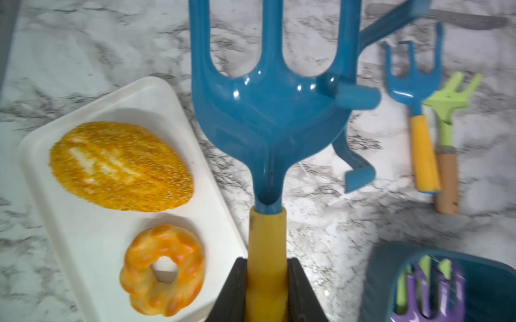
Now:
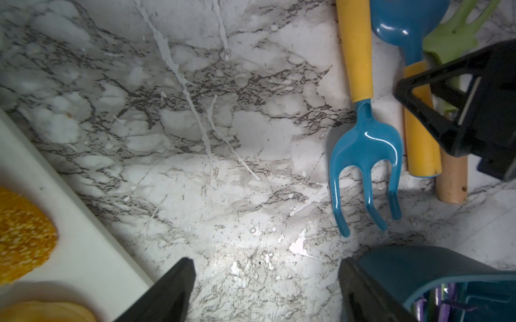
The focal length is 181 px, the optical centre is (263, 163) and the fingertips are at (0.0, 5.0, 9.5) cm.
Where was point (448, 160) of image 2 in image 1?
[446, 182]
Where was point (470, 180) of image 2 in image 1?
[472, 203]
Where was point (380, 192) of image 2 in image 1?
[396, 200]
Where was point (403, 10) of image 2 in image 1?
[408, 84]
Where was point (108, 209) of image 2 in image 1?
[220, 180]
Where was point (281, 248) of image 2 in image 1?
[320, 227]
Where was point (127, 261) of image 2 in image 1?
[227, 214]
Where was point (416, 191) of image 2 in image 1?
[426, 205]
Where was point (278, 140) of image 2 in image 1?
[324, 154]
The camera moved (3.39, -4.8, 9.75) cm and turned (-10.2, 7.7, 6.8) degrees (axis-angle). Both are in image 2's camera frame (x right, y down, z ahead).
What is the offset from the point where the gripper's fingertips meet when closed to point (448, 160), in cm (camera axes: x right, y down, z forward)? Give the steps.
In image 1: (446, 182)
Lens distortion: small
Without the rotation = (446, 182) rotated by (10.2, -7.7, -6.8) degrees = (403, 131)
Parallax in x = 403 - 448 = -45 px
Pixels from centre = 403 - 263 = 140 px
Depth = (focal length * move right - pixels from centre * move ahead) / parallax = (181 * 3.39 - 140 * 9.75) / (-45) = (613.59 - 1365) / (-45) = -751.41 / (-45) = 16.7 cm
Right of the camera = (x - centre x) * depth / focal length = (448 - 263) * 16.7 / 181 = 17.1 cm
Down from the camera = (y - centre y) * depth / focal length = (160 - 163) * 16.7 / 181 = -0.3 cm
From the fingertips = (right, down, depth) - fingertips = (17.1, -0.3, 16.7) - (0.0, 5.0, 9.5) = (17.1, -5.3, 7.2) cm
Is that point where the fingertips would close? no
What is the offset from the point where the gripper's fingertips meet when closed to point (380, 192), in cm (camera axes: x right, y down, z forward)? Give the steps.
In image 1: (396, 200)
Lens distortion: small
Without the rotation = (396, 200) rotated by (10.2, -7.7, -6.8) degrees = (362, 153)
Parallax in y = 153 - 192 = -39 px
Pixels from centre = 153 - 163 = -10 px
Depth = (focal length * move down - pixels from centre * move ahead) / parallax = (181 * (-4.8) - (-10) * 9.75) / (-39) = (-868.8 - (-97.5)) / (-39) = -771.3 / (-39) = 19.8 cm
Right of the camera ~ 12.9 cm
Down from the camera ~ 3.0 cm
From the fingertips = (right, down, depth) - fingertips = (12.9, 3.0, 19.8) - (0.0, 5.0, 9.5) = (12.9, -2.0, 10.3) cm
Is that point where the fingertips would close? no
